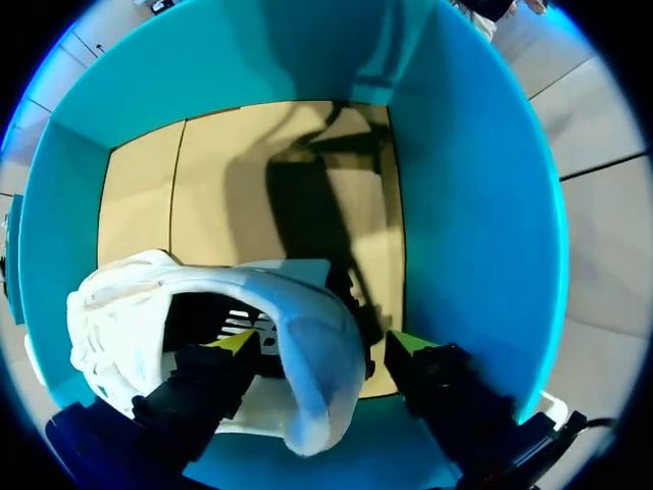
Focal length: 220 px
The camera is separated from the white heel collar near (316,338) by 6.6 centimeters.
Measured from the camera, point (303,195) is 17.2 centimeters away.
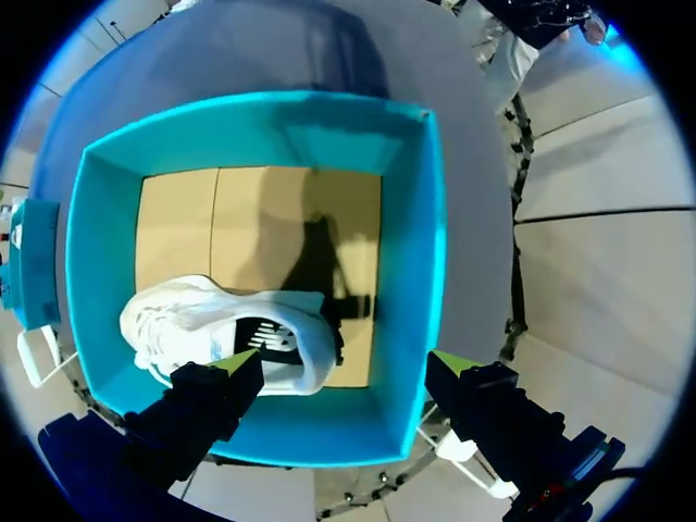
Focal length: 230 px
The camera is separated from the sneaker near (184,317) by 17.1 centimeters.
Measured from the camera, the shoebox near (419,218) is 17.1 centimeters away.
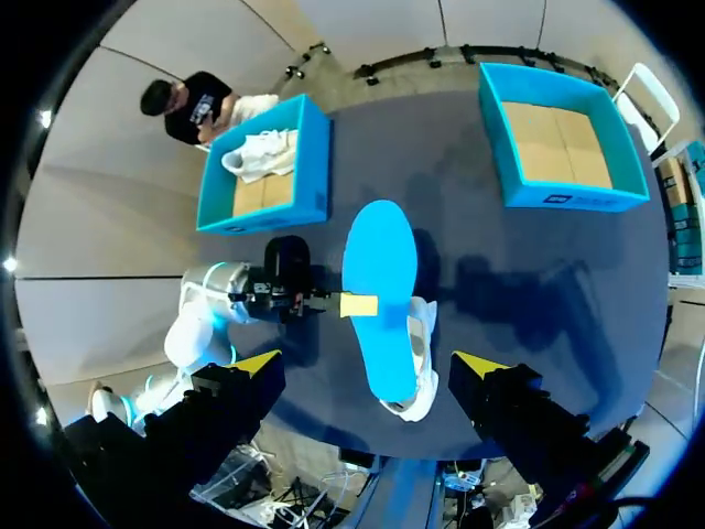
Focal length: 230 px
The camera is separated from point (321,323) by 55.4 centimeters.
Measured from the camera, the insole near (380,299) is 25.6 centimeters away.
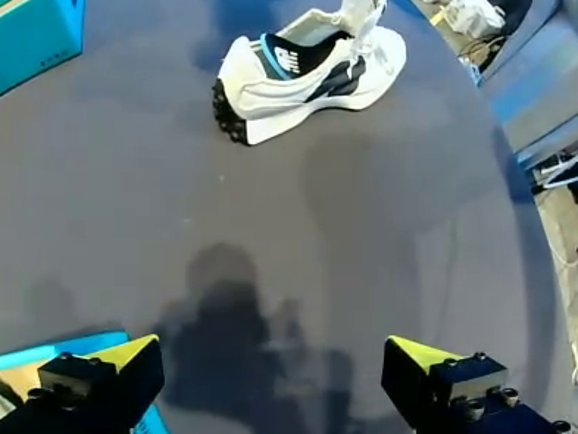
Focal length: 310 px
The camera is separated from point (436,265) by 35.7 centimeters.
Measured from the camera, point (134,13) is 38.8 centimeters away.
